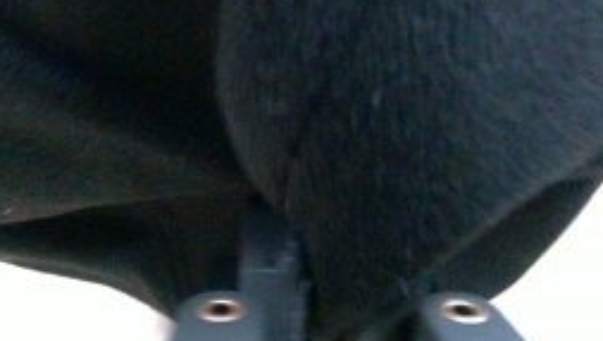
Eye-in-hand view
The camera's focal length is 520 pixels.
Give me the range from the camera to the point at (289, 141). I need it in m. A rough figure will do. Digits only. 0.07
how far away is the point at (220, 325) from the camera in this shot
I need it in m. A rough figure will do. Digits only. 0.07
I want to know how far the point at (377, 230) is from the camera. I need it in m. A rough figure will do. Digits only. 0.07
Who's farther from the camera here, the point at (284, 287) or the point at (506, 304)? point at (506, 304)
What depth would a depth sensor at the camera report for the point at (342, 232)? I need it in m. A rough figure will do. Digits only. 0.08
